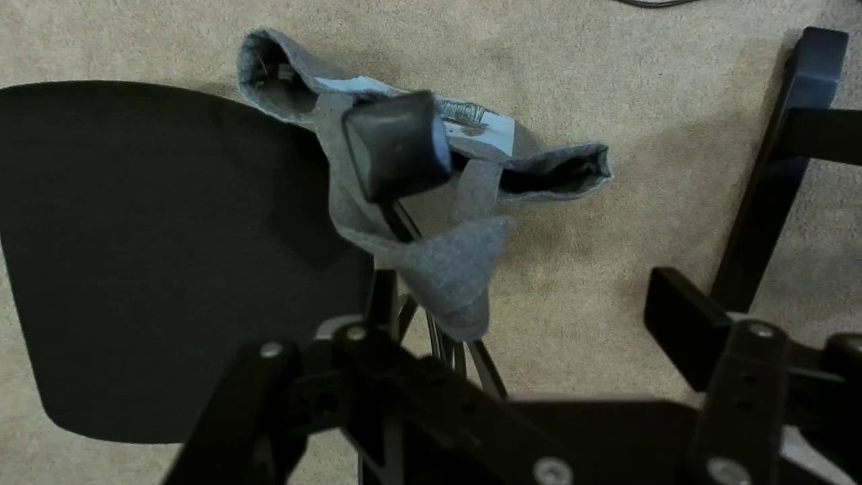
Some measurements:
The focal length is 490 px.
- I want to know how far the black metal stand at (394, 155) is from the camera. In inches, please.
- 5.0 in
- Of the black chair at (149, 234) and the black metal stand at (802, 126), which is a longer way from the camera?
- the black metal stand
